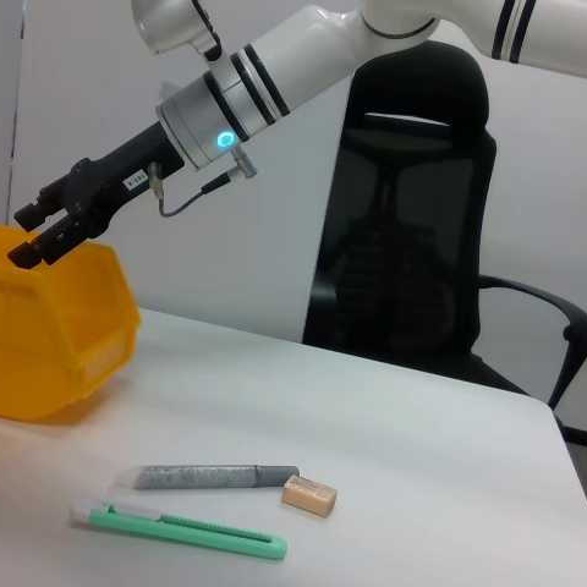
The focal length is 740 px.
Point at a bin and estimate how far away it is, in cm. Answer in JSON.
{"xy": [50, 330], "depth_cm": 52.3}
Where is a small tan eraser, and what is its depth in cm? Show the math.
Pixel: (306, 494)
Opposite edges: (283, 487), (334, 504)
Size in the image = √((334 - 283)² + (504 - 487)²) = 54 px
True size ≈ 3.4 cm
Depth = focal length × true size / size in the image = 740 × 3.4 / 54 = 46.6 cm
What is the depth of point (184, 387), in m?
0.674
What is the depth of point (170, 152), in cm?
55.5
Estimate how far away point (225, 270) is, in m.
0.902
